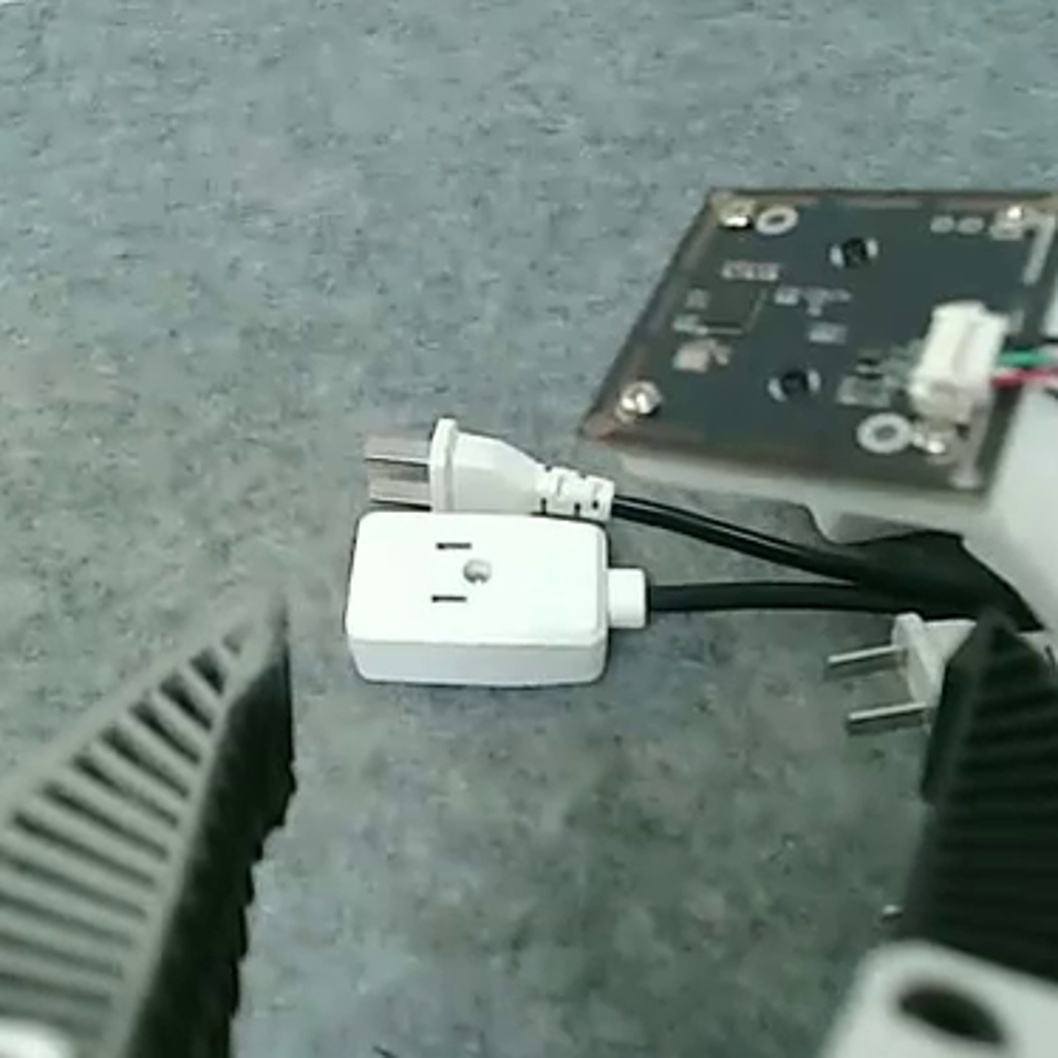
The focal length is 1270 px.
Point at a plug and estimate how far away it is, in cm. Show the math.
Location: (462, 598)
Edges: (349, 596), (643, 605)
Size in pixels = √((643 - 349)² + (605 - 596)²) = 294 px
Real size ≈ 5.6 cm
Distance = focal length · real size / size in pixels = 1270 · 5.6 / 294 = 24.2 cm
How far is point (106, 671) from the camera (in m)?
0.262
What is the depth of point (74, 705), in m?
0.258
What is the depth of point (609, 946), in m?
0.217
